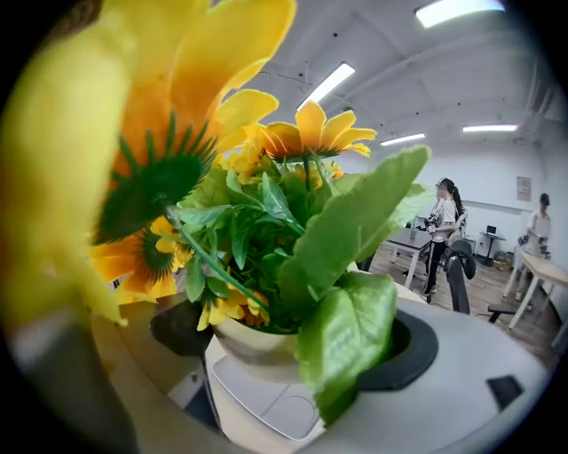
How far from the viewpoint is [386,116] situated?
2.426 meters

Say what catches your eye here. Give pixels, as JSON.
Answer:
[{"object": "cream pot", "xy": [244, 341]}]

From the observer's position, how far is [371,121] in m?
2.818
